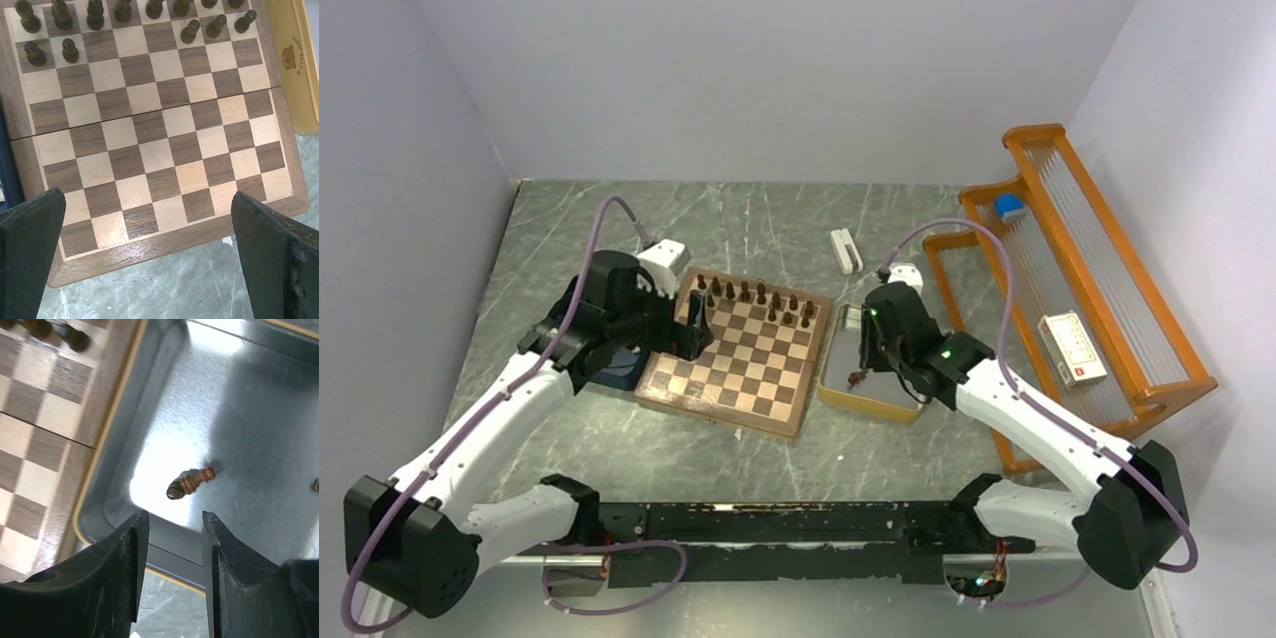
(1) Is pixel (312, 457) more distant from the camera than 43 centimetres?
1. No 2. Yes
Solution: 1. No
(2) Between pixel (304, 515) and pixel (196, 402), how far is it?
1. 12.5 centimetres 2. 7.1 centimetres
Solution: 1. 12.5 centimetres
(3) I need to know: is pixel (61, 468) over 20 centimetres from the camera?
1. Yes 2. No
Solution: 1. Yes
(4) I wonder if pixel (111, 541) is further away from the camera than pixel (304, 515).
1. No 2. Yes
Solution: 1. No
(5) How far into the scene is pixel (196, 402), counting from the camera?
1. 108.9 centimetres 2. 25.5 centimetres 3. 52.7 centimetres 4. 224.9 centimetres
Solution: 2. 25.5 centimetres
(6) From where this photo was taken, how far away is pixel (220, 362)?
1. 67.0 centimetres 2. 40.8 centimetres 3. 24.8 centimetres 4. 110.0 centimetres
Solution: 3. 24.8 centimetres
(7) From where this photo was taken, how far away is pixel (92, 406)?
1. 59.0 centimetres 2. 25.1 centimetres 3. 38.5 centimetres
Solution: 2. 25.1 centimetres
